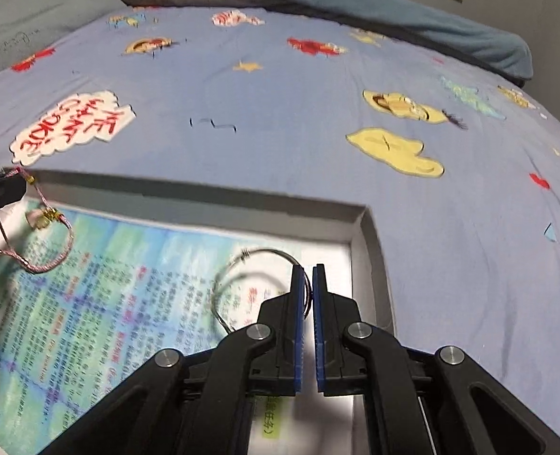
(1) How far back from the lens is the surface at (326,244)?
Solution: 17.6 centimeters
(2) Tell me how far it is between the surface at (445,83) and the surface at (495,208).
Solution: 39.8 centimeters
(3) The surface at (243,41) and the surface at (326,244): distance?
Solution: 50.0 centimeters
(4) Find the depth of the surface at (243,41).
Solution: 49.0 centimeters
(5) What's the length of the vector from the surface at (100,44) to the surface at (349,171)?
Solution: 60.5 centimeters
